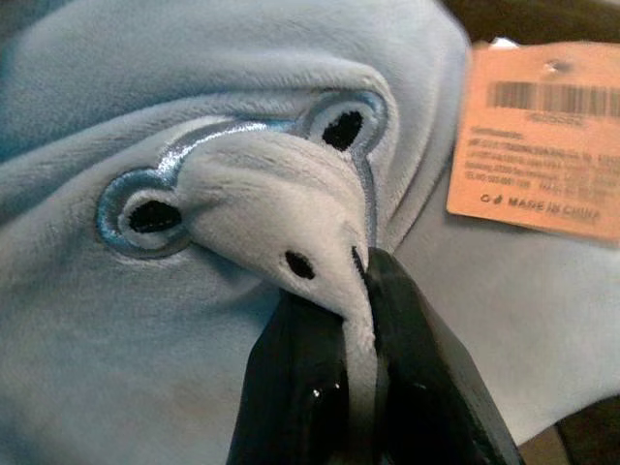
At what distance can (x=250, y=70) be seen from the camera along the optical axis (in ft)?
0.271

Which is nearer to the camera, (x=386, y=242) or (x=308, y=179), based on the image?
(x=308, y=179)

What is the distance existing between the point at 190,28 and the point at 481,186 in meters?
0.085

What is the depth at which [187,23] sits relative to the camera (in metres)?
0.083

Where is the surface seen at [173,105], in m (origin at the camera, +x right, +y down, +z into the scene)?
(-0.028, -0.026, 0.082)

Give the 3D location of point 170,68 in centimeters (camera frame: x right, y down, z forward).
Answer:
(-2.9, -3.4, 8.2)

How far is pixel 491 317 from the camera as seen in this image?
10.6 centimetres

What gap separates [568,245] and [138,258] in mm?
112

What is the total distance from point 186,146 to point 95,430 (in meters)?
0.075

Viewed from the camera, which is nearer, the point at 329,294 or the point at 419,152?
the point at 329,294

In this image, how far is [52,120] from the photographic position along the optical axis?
0.081 metres

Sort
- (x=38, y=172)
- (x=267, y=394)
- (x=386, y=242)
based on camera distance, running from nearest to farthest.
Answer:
(x=267, y=394)
(x=38, y=172)
(x=386, y=242)

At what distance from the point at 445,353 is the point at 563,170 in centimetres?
7.8

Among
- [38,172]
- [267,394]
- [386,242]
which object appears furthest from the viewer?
[386,242]

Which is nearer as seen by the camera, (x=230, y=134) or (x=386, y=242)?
(x=230, y=134)

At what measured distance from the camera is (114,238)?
0.081 metres

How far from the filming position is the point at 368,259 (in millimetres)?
75

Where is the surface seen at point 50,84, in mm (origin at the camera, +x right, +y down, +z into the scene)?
(-53, -30, 81)

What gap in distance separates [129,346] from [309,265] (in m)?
0.056

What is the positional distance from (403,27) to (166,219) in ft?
0.243

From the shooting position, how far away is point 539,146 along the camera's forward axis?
0.112 metres

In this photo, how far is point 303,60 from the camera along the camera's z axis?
84mm

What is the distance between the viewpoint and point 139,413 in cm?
9.8
